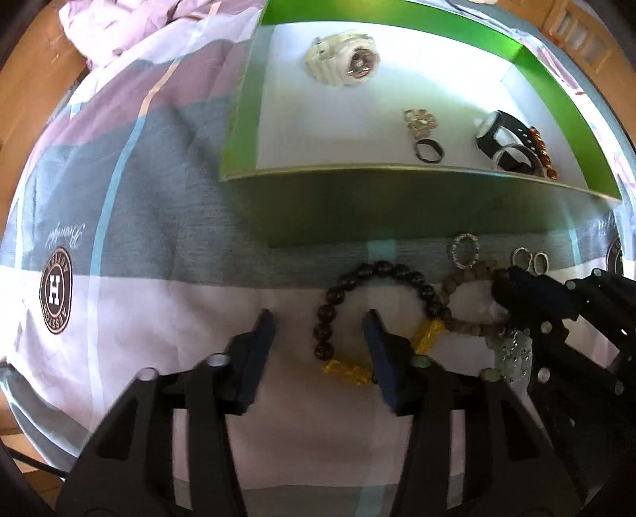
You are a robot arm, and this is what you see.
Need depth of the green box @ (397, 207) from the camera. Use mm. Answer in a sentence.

The image puts the green box @ (397, 207) at a depth of 90 millimetres.

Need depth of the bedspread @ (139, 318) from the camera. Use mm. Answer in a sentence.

The image puts the bedspread @ (139, 318) at a depth of 122 millimetres.

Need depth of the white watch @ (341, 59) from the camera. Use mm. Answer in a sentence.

The image puts the white watch @ (341, 59) at a depth of 138 millimetres.

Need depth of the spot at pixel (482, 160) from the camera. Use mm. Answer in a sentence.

The image puts the spot at pixel (482, 160) at a depth of 150 millimetres.

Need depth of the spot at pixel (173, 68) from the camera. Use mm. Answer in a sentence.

The image puts the spot at pixel (173, 68) at a depth of 189 millimetres.

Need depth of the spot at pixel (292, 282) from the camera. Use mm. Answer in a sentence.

The image puts the spot at pixel (292, 282) at a depth of 129 millimetres.

